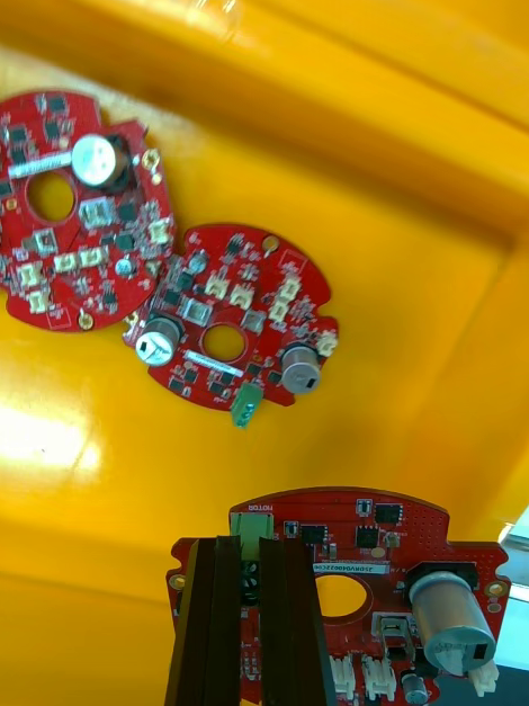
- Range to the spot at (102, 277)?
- Roughly 17.4 cm.
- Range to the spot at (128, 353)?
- Roughly 20.2 cm.
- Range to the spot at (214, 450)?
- Roughly 22.9 cm.
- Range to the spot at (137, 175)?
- Roughly 16.1 cm.
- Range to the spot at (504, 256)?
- Roughly 20.2 cm.
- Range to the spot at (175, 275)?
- Roughly 18.1 cm.
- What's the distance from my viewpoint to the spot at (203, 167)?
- About 17.3 cm from the camera.
